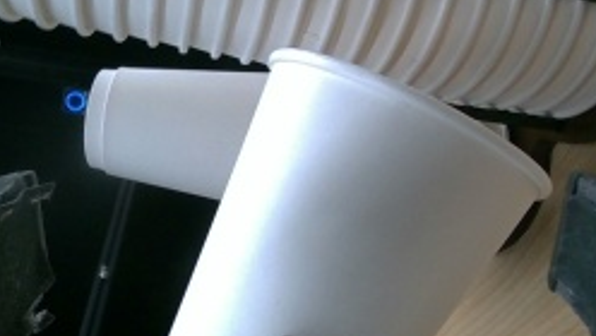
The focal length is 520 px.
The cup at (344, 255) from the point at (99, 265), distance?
Approx. 1.214 m
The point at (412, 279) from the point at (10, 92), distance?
Approx. 1.706 m
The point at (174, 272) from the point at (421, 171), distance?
Approx. 1.230 m
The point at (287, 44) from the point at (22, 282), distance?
Approx. 0.157 m
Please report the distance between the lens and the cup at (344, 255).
Approx. 0.113 m
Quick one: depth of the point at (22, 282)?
Approx. 0.075 m
